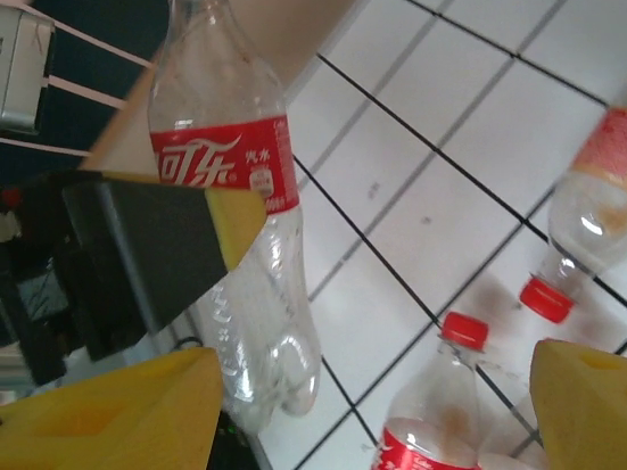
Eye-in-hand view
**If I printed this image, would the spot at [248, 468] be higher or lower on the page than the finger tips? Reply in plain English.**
The spot at [248, 468] is lower in the image.

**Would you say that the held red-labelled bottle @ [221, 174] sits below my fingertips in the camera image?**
No.

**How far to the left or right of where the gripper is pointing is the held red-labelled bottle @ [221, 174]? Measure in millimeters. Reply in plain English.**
The off-center distance of the held red-labelled bottle @ [221, 174] from the gripper centerline is 65mm to the left.

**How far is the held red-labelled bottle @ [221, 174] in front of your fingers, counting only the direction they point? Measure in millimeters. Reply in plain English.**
The approach depth from the fingertips to the held red-labelled bottle @ [221, 174] is about 113mm.

